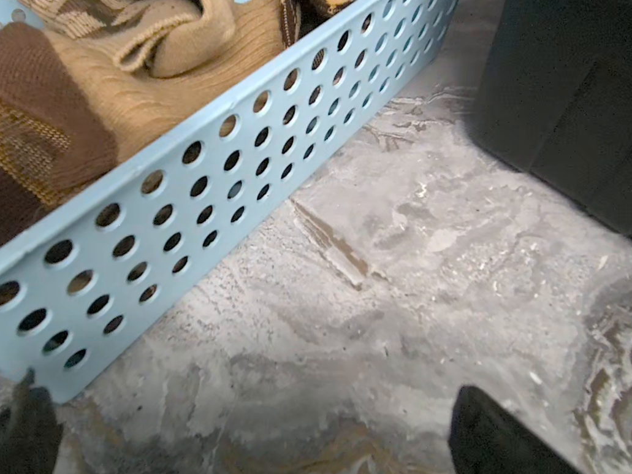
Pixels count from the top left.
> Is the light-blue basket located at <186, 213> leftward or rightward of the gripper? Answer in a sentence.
To line up with the light-blue basket located at <186, 213>, the gripper must shift left.
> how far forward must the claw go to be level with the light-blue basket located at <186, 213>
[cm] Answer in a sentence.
Counting only the direction the gripper points, the light-blue basket located at <186, 213> is ahead of the jaw tips by 5.5 centimetres.
